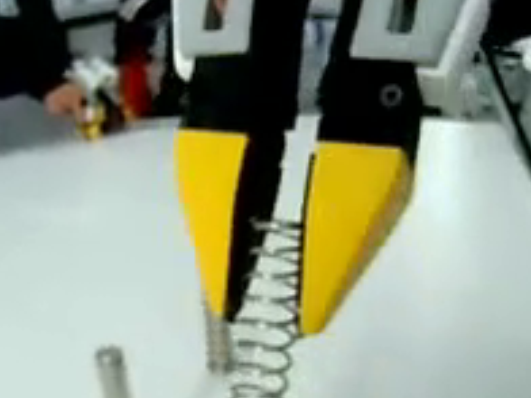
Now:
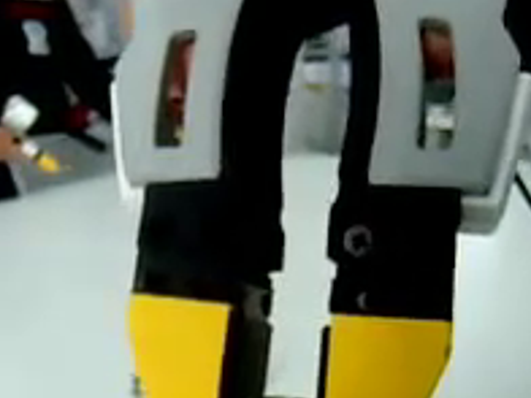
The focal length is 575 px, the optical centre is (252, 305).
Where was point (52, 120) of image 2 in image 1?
[17, 81]
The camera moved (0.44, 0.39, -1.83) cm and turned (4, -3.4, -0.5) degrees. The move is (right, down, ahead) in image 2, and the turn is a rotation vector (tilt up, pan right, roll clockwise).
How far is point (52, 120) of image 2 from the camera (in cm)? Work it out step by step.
Match in image 1: (17, 81)
Lens distortion: too large to triangulate
Depth: about 143.6 cm
